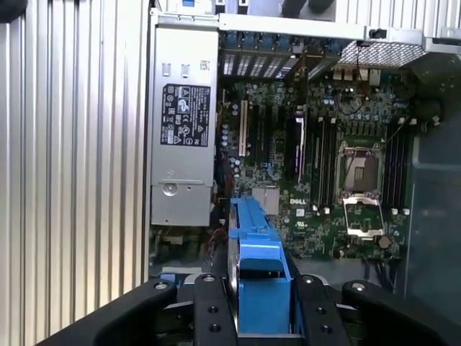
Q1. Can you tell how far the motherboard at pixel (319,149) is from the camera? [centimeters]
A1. 45.2 cm from the camera.

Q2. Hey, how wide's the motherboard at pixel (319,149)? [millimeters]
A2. 298 mm

